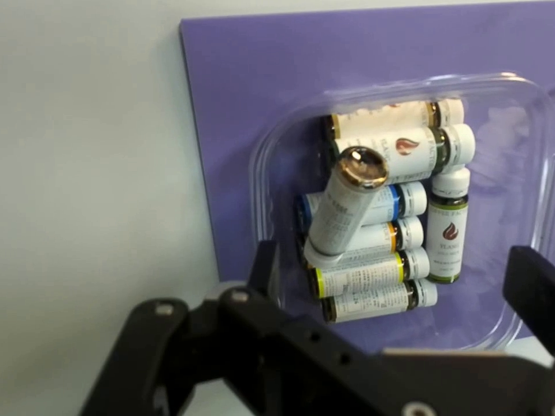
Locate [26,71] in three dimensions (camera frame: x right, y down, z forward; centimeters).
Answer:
(-12.0, -6.6, 21.7)

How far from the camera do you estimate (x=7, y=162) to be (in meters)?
0.23

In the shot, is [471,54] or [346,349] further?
[471,54]

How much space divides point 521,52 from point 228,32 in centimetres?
16.9

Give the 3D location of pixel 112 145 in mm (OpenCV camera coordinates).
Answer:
(-87, -33, 235)

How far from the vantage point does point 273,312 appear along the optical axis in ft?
0.36

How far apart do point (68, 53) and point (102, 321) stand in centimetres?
16.2

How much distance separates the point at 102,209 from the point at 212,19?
12.1cm

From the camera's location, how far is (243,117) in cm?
23.6

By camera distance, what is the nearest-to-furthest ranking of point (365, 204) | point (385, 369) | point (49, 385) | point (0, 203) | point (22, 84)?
point (385, 369), point (365, 204), point (22, 84), point (0, 203), point (49, 385)

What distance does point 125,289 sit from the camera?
27.4 centimetres

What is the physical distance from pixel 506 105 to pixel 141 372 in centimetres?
25.1

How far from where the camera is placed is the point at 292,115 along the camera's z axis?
237 mm

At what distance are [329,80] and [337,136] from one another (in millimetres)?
35

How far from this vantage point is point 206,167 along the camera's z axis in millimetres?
245

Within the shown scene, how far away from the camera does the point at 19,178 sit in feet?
0.78

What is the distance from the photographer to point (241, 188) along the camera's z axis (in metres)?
0.25

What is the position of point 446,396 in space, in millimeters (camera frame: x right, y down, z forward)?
(33, 37, 81)

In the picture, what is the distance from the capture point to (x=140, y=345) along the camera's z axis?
9.7 cm

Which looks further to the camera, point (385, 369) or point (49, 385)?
point (49, 385)

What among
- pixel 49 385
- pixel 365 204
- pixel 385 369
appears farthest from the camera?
pixel 49 385

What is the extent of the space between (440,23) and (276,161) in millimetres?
118

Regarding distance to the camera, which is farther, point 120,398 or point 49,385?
point 49,385
